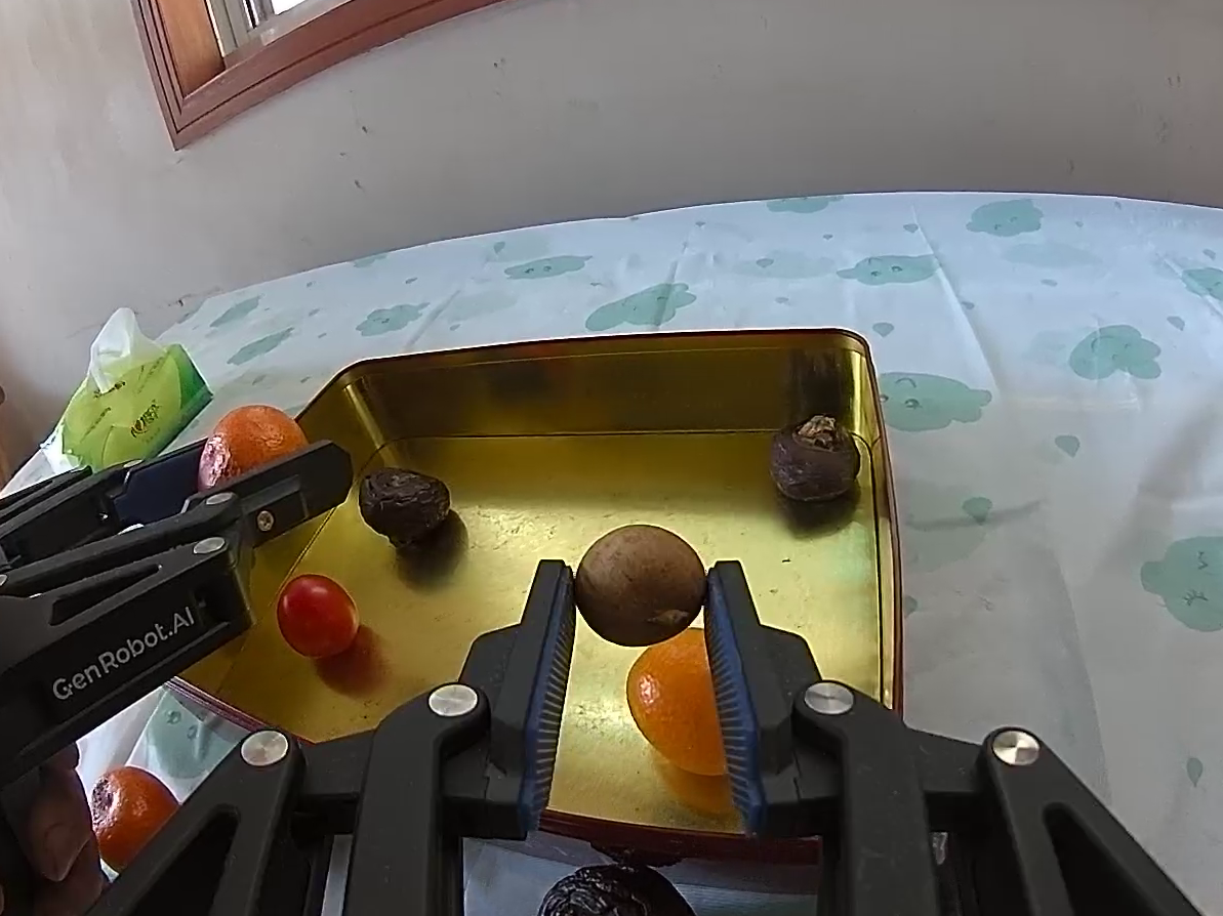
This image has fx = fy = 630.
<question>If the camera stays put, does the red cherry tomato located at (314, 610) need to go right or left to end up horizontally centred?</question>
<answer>Right</answer>
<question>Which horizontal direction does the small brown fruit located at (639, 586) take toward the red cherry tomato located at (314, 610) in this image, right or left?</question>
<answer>Left</answer>
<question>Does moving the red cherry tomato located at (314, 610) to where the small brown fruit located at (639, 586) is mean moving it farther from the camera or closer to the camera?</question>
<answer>Closer</answer>
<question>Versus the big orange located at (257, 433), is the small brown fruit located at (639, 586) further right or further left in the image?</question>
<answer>Right</answer>
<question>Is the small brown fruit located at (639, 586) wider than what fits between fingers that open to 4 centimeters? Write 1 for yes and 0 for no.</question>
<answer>0</answer>
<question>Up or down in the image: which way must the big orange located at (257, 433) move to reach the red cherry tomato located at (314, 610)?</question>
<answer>Down</answer>
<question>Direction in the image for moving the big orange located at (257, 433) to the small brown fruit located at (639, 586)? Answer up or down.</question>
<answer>Down</answer>
